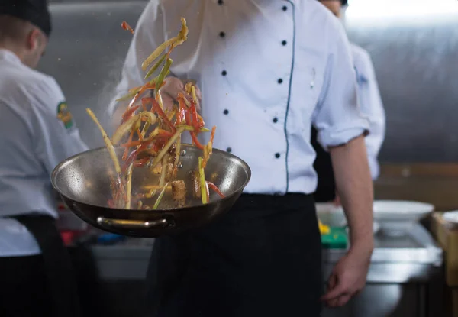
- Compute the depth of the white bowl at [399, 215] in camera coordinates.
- 227 cm
